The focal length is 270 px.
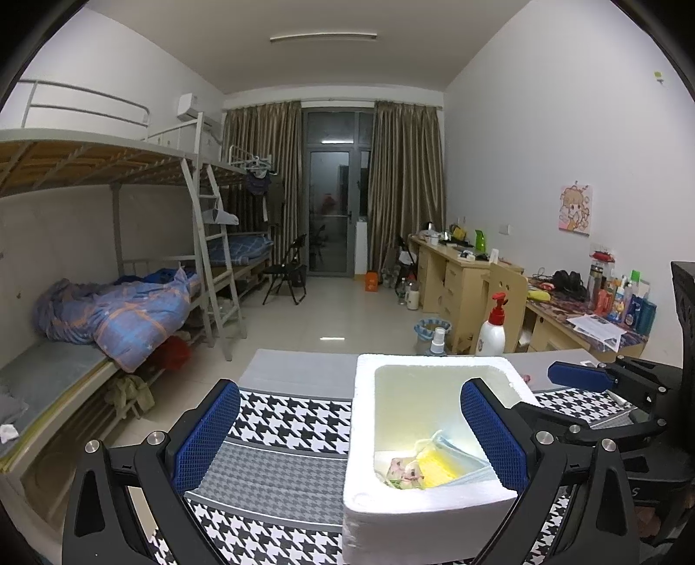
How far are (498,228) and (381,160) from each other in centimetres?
204.3

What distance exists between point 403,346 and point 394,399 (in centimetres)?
191.7

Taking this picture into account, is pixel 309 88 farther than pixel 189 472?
Yes

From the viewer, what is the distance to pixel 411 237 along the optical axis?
11.211 ft

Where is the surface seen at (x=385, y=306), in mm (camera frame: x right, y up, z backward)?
(392, -37, -2998)

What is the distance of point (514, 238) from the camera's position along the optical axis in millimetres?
1912

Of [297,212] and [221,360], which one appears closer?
[221,360]

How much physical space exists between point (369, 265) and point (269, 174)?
6.323 feet

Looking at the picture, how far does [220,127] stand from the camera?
314.2 centimetres

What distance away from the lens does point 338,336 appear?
2.300 metres

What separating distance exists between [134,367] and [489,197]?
3093 mm

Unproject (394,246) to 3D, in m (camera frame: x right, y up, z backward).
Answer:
(0.600, 0.769, -3.530)

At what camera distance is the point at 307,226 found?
3866 millimetres

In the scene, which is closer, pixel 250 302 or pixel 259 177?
pixel 259 177

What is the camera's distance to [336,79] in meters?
2.914

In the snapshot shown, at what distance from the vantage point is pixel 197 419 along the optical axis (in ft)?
0.253

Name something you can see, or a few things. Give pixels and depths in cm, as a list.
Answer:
- small flowered packet (404, 470): 24.8 cm
- yellow sponge (435, 467): 26.4 cm
- white foam box (417, 517): 11.8 cm
- white pump bottle (493, 330): 39.4 cm

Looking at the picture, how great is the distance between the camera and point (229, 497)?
240 millimetres
